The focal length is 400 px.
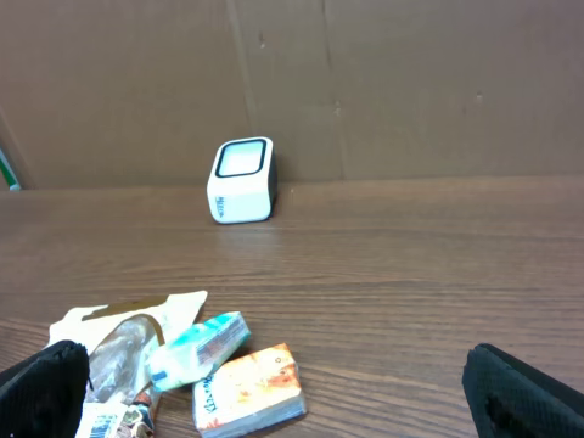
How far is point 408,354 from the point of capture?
12.59 inches

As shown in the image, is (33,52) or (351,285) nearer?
(351,285)

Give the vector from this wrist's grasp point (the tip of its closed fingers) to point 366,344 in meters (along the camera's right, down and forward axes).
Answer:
(0.066, 0.072, 0.240)

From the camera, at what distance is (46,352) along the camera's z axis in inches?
3.18

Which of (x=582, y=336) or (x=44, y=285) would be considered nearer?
(x=582, y=336)

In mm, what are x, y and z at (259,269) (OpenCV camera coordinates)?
(-38, 59, 463)

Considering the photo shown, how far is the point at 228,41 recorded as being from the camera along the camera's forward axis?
609mm

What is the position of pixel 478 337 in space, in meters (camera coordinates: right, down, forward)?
(0.152, 0.096, 0.324)

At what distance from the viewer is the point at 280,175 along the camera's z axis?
2.279ft

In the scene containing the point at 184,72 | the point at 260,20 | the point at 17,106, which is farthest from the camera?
the point at 17,106

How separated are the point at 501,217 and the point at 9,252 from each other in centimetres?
72.8

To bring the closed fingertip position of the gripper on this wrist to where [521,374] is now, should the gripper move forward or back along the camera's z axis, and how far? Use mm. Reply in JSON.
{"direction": "back", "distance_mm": 19}

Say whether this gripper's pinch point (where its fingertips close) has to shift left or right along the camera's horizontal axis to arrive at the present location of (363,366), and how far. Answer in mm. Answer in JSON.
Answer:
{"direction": "right", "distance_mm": 60}

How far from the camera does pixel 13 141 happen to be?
0.890 m

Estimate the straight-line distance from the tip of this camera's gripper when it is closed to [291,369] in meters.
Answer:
0.211

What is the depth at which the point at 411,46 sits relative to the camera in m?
0.532

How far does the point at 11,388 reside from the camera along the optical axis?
0.067 metres

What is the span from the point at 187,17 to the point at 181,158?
9.80 inches

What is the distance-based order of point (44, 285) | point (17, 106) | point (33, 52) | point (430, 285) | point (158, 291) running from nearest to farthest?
point (430, 285), point (158, 291), point (44, 285), point (33, 52), point (17, 106)

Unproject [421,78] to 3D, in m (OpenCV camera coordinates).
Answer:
(0.178, -0.194, 0.548)

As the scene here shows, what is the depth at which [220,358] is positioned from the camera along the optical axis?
30.2 centimetres

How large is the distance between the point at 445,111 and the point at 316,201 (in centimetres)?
22.2

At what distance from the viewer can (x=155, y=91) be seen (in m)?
0.697

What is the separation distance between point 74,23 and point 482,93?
684 millimetres

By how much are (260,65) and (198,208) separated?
0.250 metres

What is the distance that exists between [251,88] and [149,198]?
0.286m
